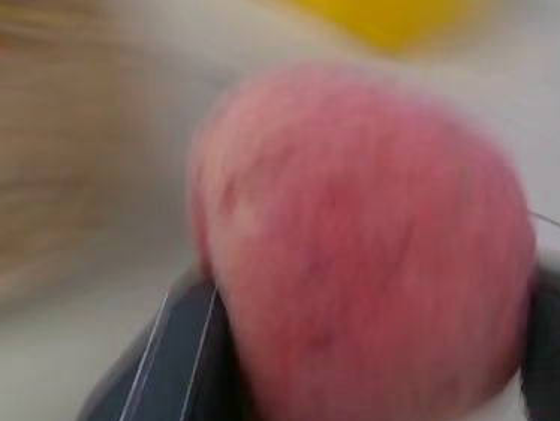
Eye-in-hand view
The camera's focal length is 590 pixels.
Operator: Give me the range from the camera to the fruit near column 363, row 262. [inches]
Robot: 2.7in
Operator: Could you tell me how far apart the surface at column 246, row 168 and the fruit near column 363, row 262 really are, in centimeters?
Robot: 1.9cm
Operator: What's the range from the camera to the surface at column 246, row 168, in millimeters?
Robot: 74mm
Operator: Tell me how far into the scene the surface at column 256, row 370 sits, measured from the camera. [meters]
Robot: 0.070m
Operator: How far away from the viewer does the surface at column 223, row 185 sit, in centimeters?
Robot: 7.5cm
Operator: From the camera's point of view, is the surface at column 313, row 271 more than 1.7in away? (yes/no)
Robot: yes
